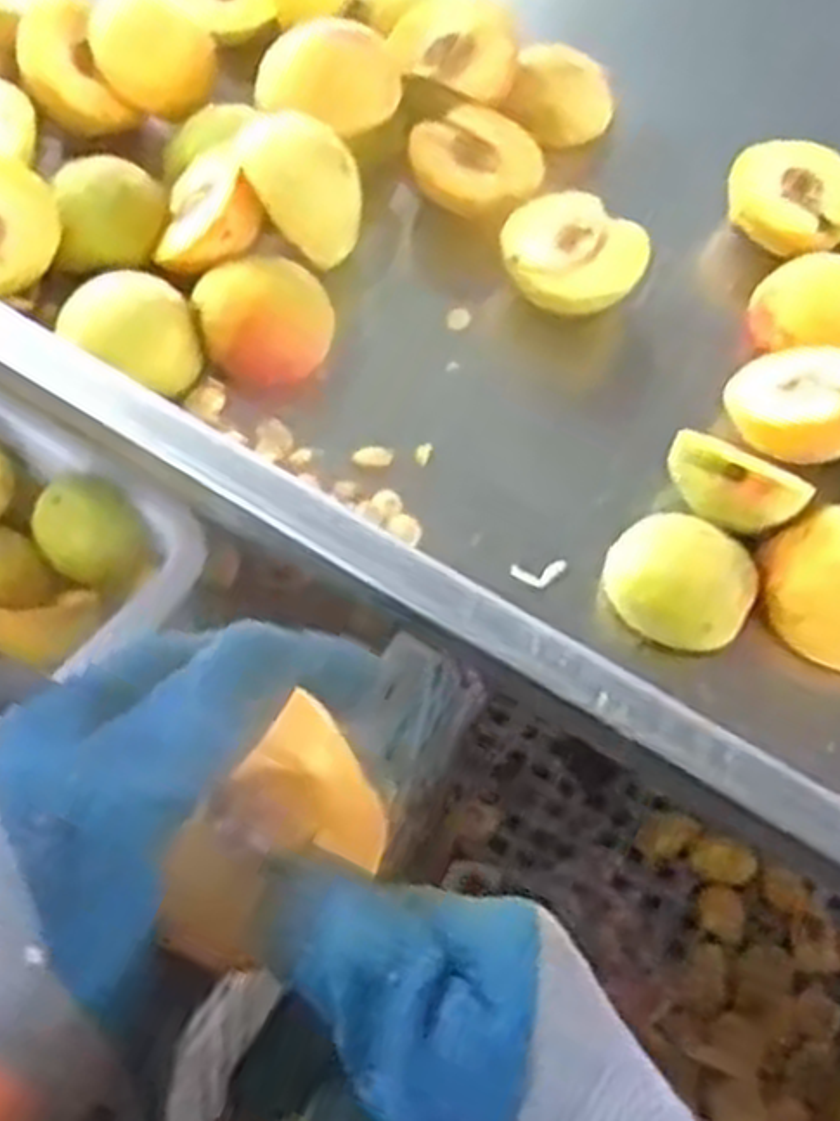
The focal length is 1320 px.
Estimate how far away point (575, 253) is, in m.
0.567
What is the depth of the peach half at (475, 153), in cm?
62.0
